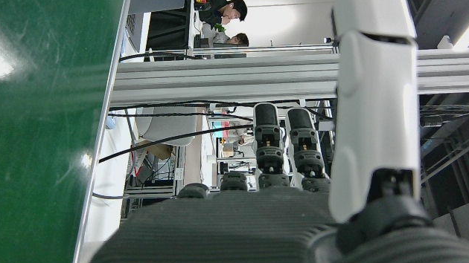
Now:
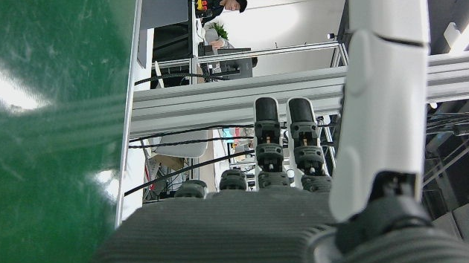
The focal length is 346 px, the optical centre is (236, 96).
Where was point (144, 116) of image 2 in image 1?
[134, 86]
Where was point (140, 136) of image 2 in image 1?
[128, 105]
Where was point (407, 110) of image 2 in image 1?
moved
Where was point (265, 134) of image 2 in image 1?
moved
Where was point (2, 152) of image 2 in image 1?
out of view
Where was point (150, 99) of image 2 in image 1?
[141, 71]
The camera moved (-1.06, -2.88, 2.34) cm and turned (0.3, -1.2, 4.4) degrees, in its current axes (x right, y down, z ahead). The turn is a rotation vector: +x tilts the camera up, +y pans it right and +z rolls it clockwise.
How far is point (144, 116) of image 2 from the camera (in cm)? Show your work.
Same point in image 1: (134, 86)
Lens distortion: small
Corrected for the turn = (134, 86) rotated by (-0.3, 1.2, -4.4) degrees = (141, 95)
Disparity in y = 95 − 116 = -21 px
Pixels from centre = 95 − 96 = -1 px
Depth = (focal length × move down − pixels from centre × move ahead) ÷ disparity = (346 × (-2.88) − (-1) × 2.34) ÷ (-21) = (-996.48 − (-2.34)) ÷ (-21) = -994.14 ÷ (-21) = 47.3 cm
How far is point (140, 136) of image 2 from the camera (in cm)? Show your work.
Same point in image 1: (128, 105)
Lens distortion: small
Corrected for the turn = (128, 105) rotated by (-0.3, 1.2, -4.4) degrees = (137, 115)
Disparity in y = 115 − 136 = -21 px
Pixels from centre = 115 − 96 = 19 px
Depth = (focal length × move down − pixels from centre × move ahead) ÷ disparity = (346 × (-2.88) − 19 × 2.34) ÷ (-21) = (-996.48 − 44.46) ÷ (-21) = -1040.94 ÷ (-21) = 49.6 cm
